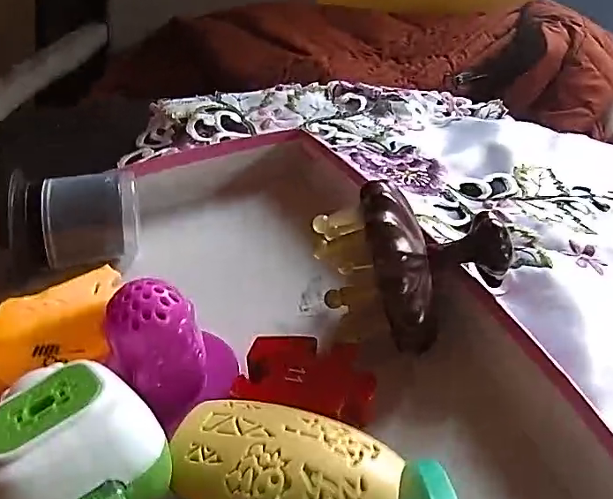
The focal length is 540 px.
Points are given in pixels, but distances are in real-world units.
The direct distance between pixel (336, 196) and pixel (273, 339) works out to 11.5 cm.
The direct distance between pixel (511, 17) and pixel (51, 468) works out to 83.5 cm.
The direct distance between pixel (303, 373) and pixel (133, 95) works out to 68.3 cm.
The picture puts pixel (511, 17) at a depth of 73.5 cm.
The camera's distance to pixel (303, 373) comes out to 17.5 cm.
